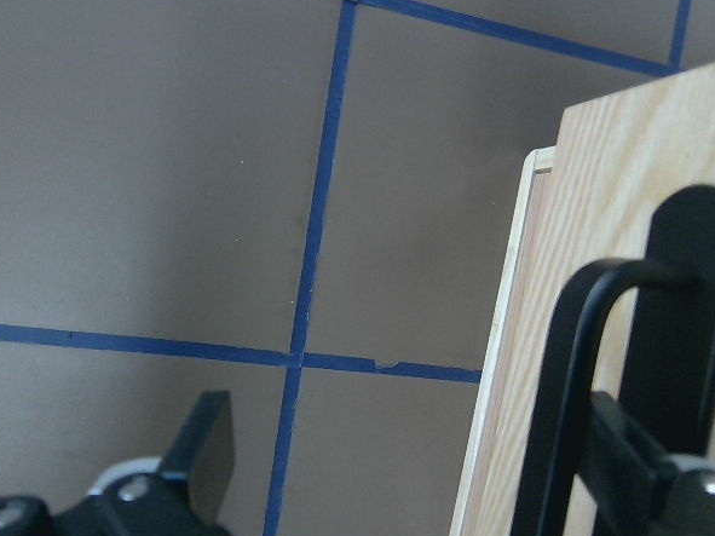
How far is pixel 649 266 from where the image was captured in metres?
0.142

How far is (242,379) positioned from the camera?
14.38 inches

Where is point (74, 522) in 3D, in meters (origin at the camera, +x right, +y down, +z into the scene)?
(-0.050, 0.045, 0.100)

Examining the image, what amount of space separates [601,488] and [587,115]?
15.5cm

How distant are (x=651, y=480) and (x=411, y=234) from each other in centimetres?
27.7

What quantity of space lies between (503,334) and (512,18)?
0.210 metres

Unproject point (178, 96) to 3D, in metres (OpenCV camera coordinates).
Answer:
(-0.107, -0.103, 0.339)

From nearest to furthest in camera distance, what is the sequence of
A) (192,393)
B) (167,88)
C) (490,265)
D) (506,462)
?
(506,462) < (167,88) < (192,393) < (490,265)

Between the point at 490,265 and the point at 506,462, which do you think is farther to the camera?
the point at 490,265

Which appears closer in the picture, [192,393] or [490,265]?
[192,393]

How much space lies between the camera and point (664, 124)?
186 mm

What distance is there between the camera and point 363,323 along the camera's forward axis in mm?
377

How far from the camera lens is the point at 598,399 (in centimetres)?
13.7

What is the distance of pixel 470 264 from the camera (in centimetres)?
38.7

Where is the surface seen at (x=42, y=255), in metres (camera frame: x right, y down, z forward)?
(-0.186, -0.007, 0.335)

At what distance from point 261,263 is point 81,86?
0.478 ft

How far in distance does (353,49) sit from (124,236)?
0.601 ft

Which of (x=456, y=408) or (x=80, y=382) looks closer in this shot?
(x=80, y=382)

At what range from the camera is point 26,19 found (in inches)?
12.57

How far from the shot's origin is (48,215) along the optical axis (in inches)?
13.10

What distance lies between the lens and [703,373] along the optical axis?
14.1 centimetres

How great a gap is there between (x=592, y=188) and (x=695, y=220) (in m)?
0.068

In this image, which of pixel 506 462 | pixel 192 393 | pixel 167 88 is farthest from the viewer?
pixel 192 393
